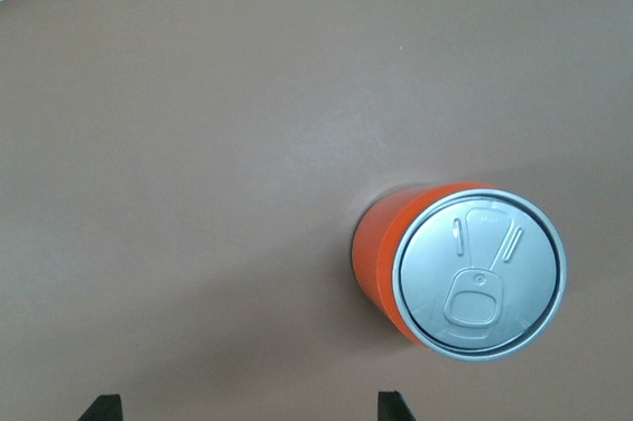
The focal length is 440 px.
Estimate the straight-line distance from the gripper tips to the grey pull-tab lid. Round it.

About 32 cm

